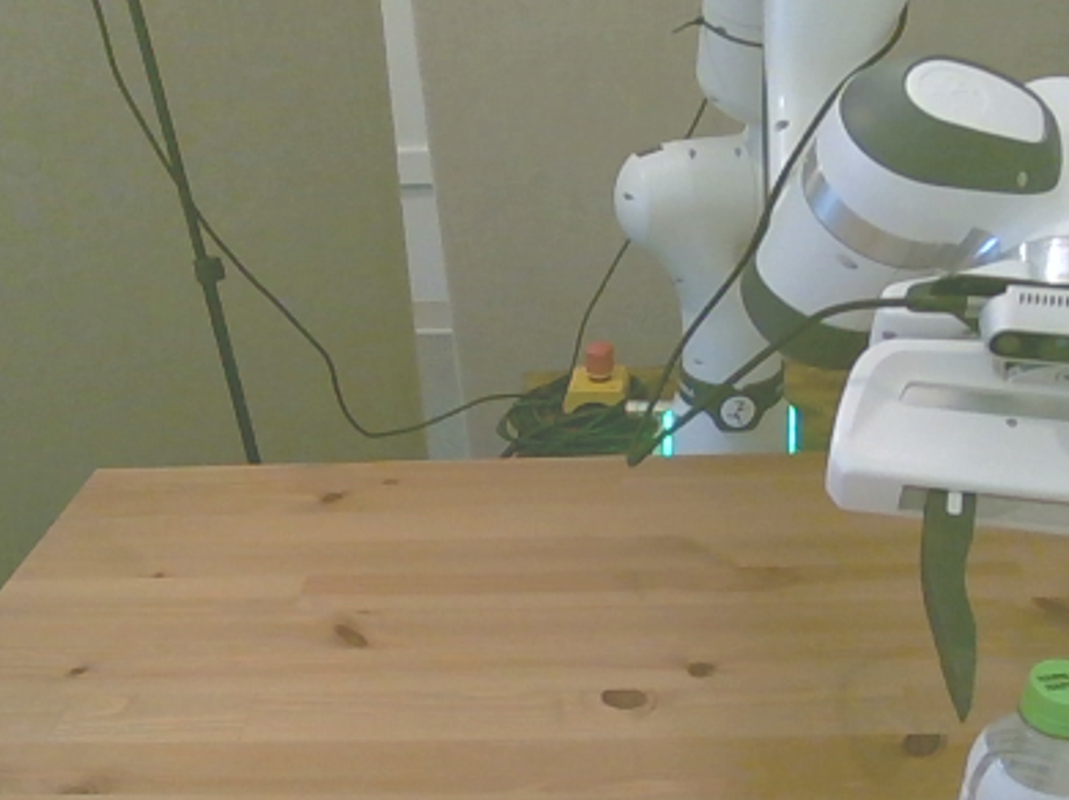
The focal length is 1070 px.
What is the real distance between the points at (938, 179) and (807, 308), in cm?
10.3
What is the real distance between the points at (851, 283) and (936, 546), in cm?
16.3
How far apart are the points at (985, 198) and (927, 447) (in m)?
0.12
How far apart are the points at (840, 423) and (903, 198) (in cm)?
11.2
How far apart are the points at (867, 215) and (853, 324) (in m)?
0.07
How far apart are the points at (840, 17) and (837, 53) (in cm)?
2.0
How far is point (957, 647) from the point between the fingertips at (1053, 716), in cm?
4.4
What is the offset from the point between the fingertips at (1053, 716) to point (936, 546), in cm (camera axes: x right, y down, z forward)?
-3.6, -6.7, 3.2
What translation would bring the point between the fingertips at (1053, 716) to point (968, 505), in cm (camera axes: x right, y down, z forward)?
-1.9, -8.5, 4.0
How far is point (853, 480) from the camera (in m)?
0.48
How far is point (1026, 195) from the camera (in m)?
0.49
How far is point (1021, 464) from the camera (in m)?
0.46
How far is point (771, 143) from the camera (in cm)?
64.7
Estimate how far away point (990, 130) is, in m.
0.48
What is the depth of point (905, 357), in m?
0.49
